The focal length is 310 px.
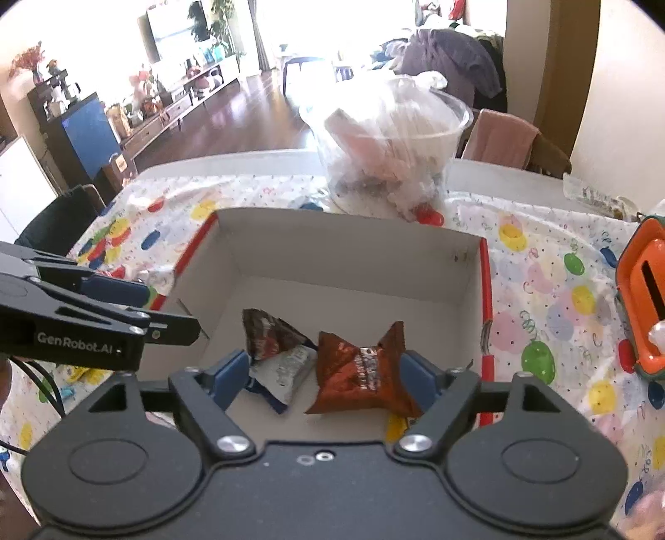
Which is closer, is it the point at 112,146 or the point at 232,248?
the point at 232,248

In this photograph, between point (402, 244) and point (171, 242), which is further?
point (171, 242)

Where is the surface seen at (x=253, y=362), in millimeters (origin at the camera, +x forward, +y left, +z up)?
(299, 73, -79)

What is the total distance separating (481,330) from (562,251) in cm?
29.6

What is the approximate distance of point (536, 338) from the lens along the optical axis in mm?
290

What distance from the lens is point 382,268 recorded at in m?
0.320

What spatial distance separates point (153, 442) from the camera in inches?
2.00

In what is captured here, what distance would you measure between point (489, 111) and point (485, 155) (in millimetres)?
115

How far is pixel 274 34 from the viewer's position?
3.475 meters

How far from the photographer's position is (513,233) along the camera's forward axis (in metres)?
0.394

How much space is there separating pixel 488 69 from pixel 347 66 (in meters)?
2.507

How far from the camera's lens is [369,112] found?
312mm

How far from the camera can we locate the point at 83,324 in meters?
0.097

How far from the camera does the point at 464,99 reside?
4.560 ft

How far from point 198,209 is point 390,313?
1.238 ft

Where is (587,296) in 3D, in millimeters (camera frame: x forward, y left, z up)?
(310, -356, -18)

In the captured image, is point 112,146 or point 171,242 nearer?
point 171,242
